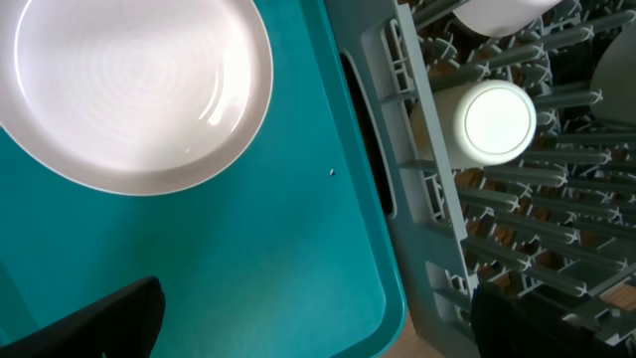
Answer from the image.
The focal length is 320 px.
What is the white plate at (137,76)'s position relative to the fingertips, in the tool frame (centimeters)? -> Travel 13.6 cm left, 3.6 cm up and 17.9 cm forward.
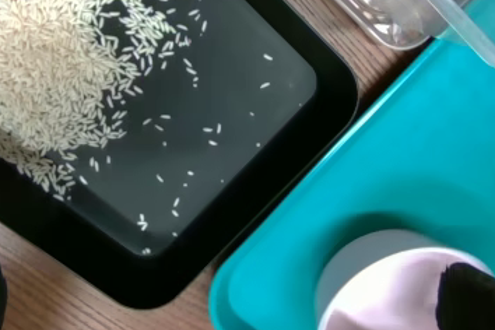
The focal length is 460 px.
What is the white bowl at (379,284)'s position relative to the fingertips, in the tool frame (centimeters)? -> Travel 10.6 cm right, 16.2 cm down and 15.5 cm forward.
